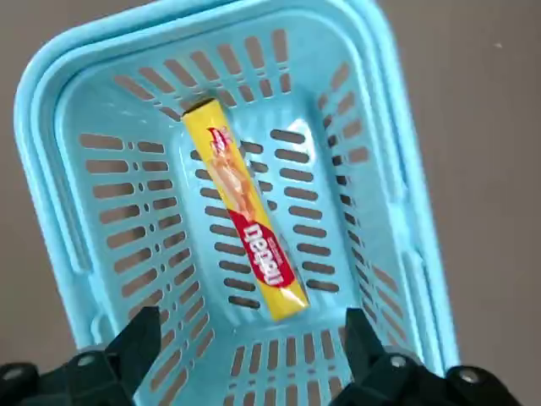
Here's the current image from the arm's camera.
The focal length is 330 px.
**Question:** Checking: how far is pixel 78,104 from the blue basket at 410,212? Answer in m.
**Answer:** 0.230 meters

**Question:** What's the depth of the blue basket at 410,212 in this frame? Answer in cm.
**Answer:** 19.7 centimeters

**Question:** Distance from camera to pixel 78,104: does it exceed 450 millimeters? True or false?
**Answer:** False

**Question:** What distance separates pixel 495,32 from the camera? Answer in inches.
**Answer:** 13.5 inches

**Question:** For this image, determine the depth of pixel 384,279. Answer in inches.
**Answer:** 10.0 inches

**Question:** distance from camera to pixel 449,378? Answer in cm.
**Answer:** 9.4 centimeters

